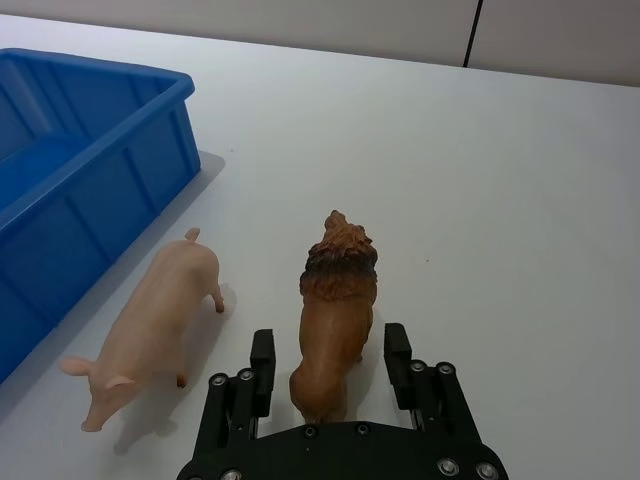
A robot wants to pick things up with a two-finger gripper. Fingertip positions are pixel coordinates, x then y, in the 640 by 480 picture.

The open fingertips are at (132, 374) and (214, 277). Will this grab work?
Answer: No

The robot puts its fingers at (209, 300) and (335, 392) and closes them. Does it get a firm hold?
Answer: No

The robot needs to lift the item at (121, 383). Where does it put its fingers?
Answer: [[125, 290], [222, 380]]

